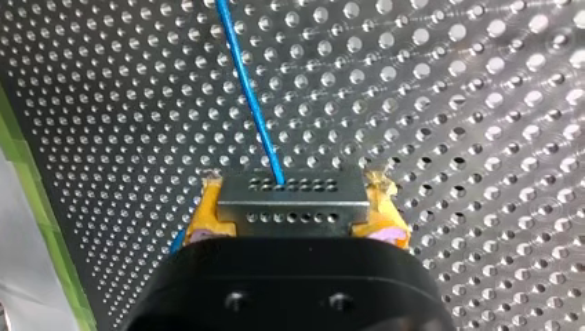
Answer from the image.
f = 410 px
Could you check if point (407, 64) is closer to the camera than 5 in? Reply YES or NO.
NO

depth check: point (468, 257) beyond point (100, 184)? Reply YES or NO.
NO

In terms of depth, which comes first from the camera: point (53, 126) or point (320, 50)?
point (320, 50)

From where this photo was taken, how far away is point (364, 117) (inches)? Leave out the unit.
11.6

